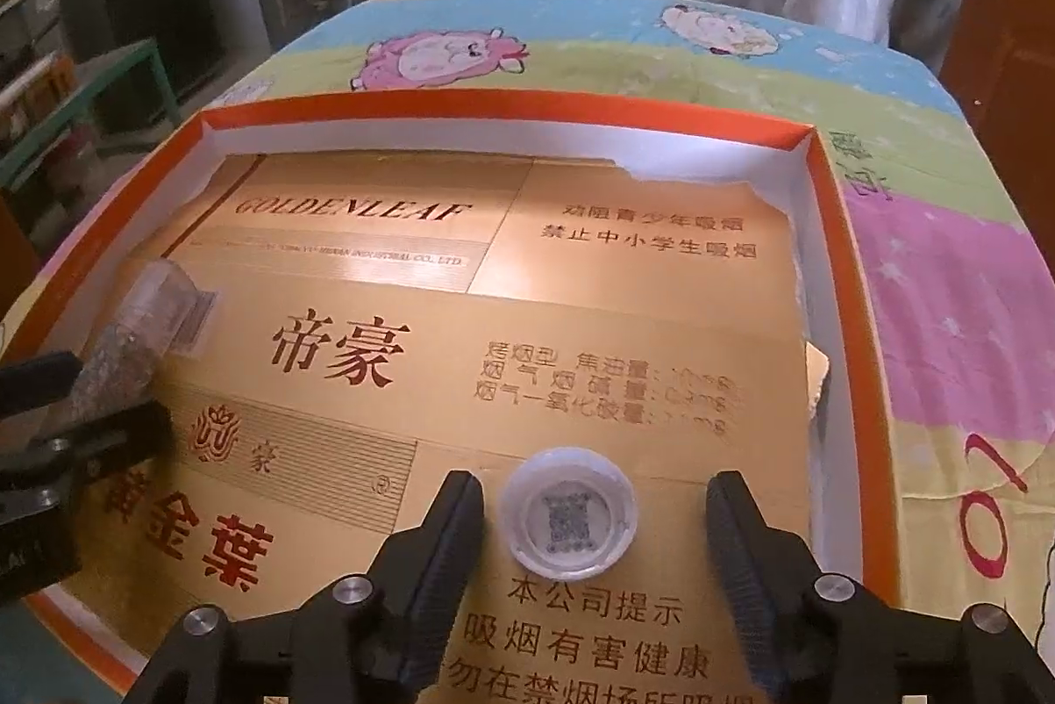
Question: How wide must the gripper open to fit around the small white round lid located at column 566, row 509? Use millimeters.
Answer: 30

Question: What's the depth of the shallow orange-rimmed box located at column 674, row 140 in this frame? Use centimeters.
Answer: 19.9

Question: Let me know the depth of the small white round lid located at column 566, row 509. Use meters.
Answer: 0.116

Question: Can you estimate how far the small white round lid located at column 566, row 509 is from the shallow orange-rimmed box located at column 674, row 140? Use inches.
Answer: 5.8

